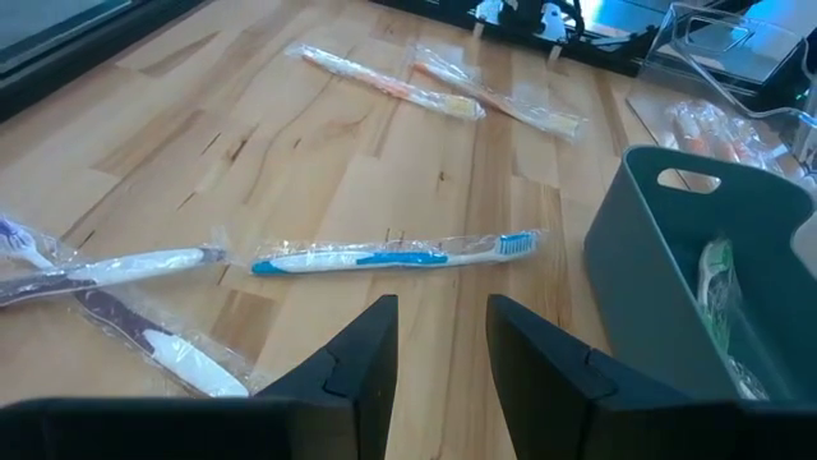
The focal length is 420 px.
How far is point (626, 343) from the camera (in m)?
0.239
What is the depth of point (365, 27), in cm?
49.4
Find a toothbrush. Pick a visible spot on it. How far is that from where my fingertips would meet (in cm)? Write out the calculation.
Where the fingertips would meet: pixel (449, 306), depth: about 11.0 cm
Toothbrush: pixel (515, 247), depth: about 28.1 cm
Forward = object depth - fingertip depth = 28.1 - 11.0 = 17.1 cm
Right of the fingertips: about 6.0 cm
Down from the fingertips: about -1.0 cm
Distance = sqrt(forward^2 + right^2 + down^2) = sqrt(17.1^2 + 6.0^2 + (-1.0)^2) = 18.1 cm
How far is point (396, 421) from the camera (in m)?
0.203
